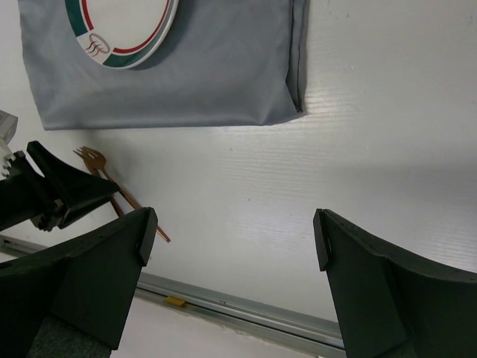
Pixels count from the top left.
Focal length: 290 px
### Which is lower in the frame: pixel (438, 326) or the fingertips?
Pixel (438, 326).

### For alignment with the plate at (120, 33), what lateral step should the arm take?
160 mm to the left.

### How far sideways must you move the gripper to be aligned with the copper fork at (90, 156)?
244 mm to the left.

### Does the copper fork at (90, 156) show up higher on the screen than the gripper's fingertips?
Yes.

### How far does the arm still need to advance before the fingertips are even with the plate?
305 mm.

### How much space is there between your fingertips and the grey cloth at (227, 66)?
224 mm.

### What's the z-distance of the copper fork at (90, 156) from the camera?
466 mm.

